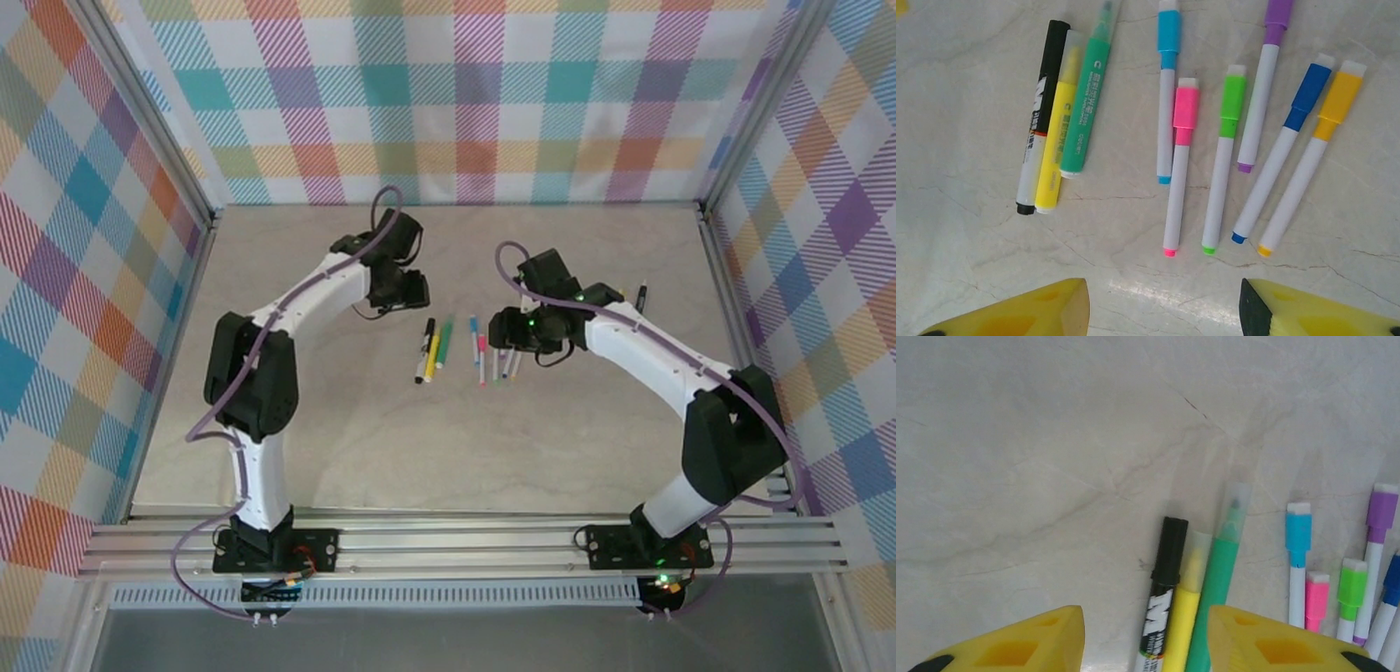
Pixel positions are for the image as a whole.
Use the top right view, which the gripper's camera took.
Distance, please: fingertips to the black marker at [1040, 111].
A) 185 mm
B) 518 mm
C) 310 mm
-> A
Is the gripper going to be short of the yellow highlighter at [1058, 132] even after moving 70 mm in the direction it points?
A) No
B) Yes
-> B
What's the distance from the claw tips to the green highlighter at [1087, 94]?
A) 166 mm
B) 81 mm
-> A
Relative to my fingertips, how far to the side is the yellow highlighter at [1058, 132]?
A) 74 mm to the right
B) 74 mm to the left
-> B
